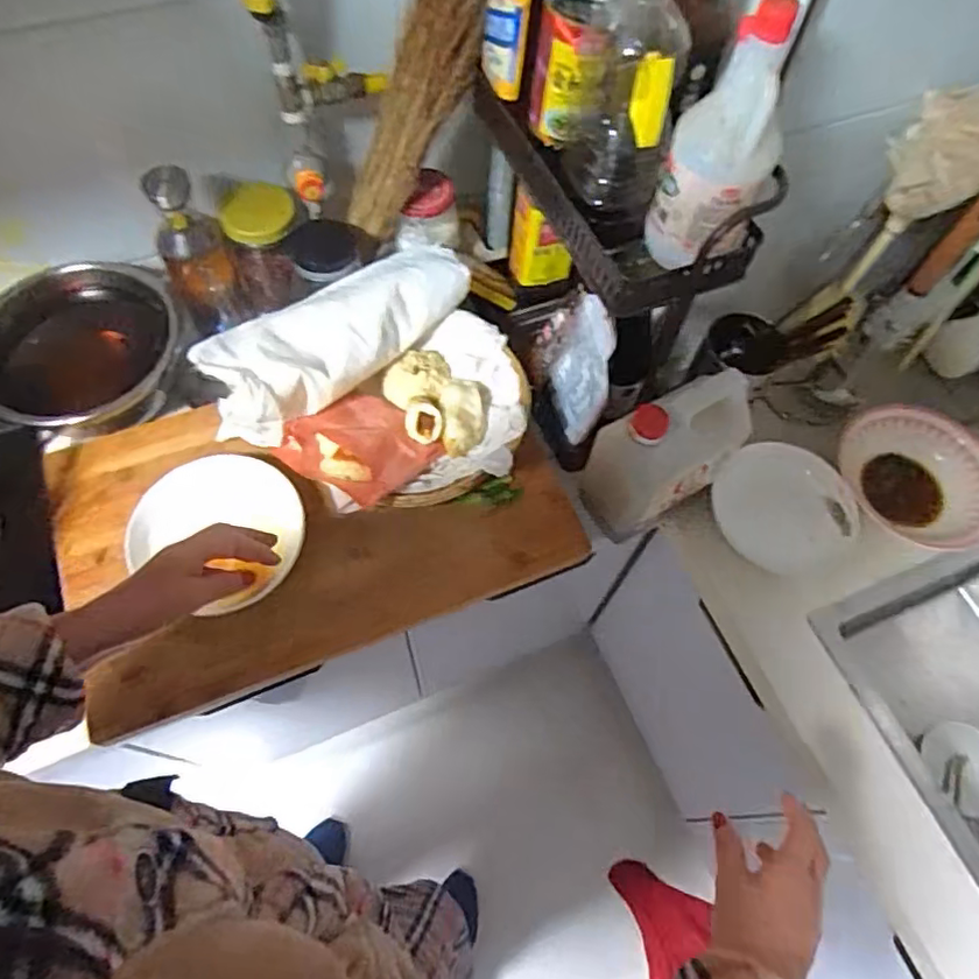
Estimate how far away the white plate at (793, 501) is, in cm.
88.2
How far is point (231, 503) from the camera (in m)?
0.74
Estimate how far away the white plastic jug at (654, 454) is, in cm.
76.8
